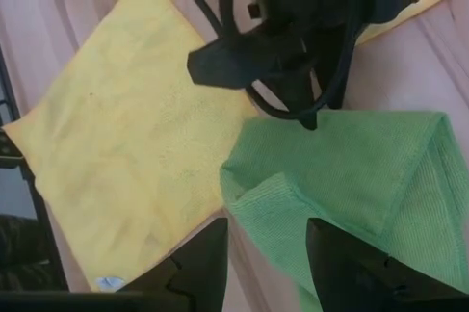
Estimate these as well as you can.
With col = 1 - int(2 * x / width), which index would the green towel at pixel column 368, row 173 get, column 1 or column 0?
column 0
In normalised coordinates running from -1 at the right edge to +1 at the left edge, is the green towel at pixel column 368, row 173's horizontal coordinate negative or positive?
negative
